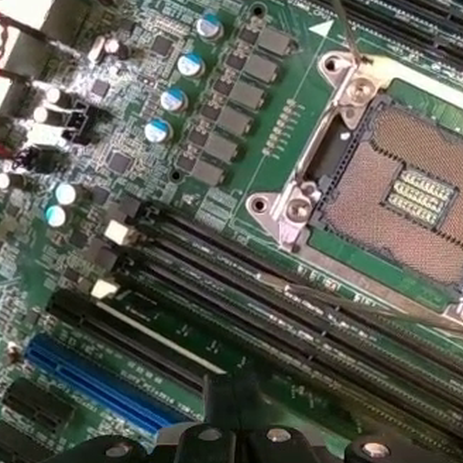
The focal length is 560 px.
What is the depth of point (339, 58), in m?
0.20
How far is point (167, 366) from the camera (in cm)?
20.0
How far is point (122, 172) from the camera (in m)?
0.21
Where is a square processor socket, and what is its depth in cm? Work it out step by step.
Pixel: (418, 194)
Endpoints: (388, 258), (452, 131)
Size in pixels = √((452 - 388)² + (258 - 131)²) = 142 px
Actual size ≈ 4.9 cm
Distance = focal length · actual size / size in pixels = 560 · 4.9 / 142 = 19.3 cm
